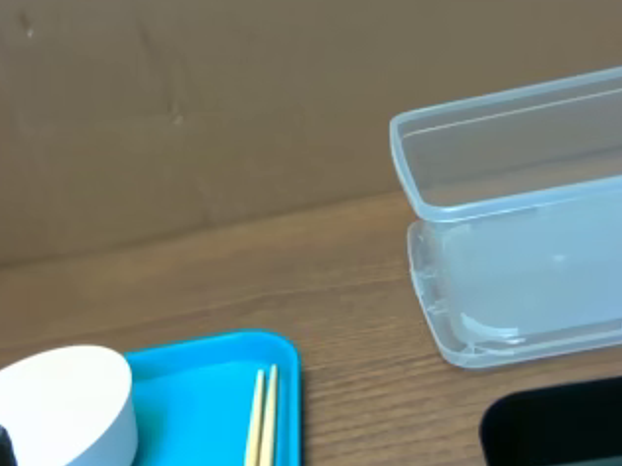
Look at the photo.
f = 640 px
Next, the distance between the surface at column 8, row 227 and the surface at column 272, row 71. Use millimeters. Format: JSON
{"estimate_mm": 320}
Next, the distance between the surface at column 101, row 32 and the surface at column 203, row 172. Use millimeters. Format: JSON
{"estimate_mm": 157}
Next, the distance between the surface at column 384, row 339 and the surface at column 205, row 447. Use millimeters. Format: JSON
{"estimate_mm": 136}
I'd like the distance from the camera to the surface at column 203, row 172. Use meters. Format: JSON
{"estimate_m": 0.631}
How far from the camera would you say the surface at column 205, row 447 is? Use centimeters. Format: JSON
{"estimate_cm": 36.7}
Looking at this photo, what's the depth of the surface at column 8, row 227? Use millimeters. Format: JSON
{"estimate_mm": 661}
